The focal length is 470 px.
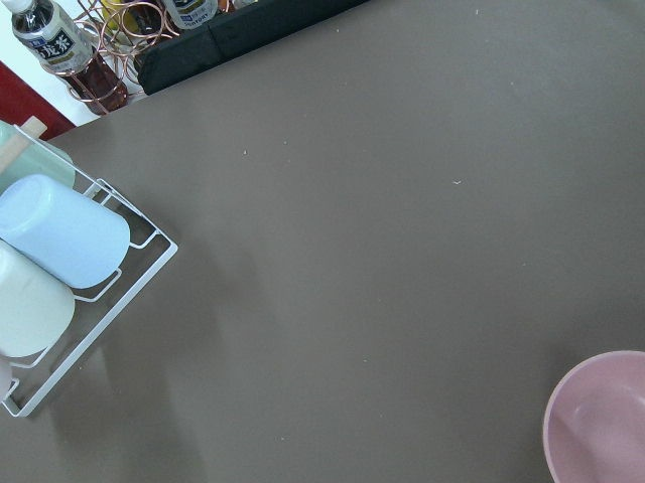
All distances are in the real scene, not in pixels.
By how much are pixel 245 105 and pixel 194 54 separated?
89mm

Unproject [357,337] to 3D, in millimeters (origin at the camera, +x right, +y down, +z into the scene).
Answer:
(32, 88, 438)

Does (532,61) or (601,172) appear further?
(532,61)

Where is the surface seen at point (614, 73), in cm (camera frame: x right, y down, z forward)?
(30.3, -17.7, 48.4)

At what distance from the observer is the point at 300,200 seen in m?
0.493

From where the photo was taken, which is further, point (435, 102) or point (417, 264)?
point (435, 102)

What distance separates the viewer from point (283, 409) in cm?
42.7

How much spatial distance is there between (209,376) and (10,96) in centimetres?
40.6

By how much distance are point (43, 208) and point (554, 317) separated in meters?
0.430

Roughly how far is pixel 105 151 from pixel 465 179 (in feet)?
1.349

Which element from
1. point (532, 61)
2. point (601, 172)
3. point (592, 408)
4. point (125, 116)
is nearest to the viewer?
point (592, 408)

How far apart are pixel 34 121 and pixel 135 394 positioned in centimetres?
26.2

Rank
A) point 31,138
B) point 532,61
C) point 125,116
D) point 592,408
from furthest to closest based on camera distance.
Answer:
point 125,116 → point 532,61 → point 592,408 → point 31,138

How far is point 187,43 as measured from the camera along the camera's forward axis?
54.2cm

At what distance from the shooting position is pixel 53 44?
0.555m

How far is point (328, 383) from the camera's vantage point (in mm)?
428

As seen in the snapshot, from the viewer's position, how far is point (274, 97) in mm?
541

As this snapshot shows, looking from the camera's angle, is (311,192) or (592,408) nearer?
(592,408)

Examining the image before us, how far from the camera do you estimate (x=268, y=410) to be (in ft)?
1.405

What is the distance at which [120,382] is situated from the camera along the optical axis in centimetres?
45.8

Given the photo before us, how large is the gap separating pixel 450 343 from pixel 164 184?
0.348 metres

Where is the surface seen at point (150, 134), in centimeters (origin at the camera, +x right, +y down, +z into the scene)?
(-20.2, -12.9, 55.0)

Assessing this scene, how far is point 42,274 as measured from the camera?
381 mm
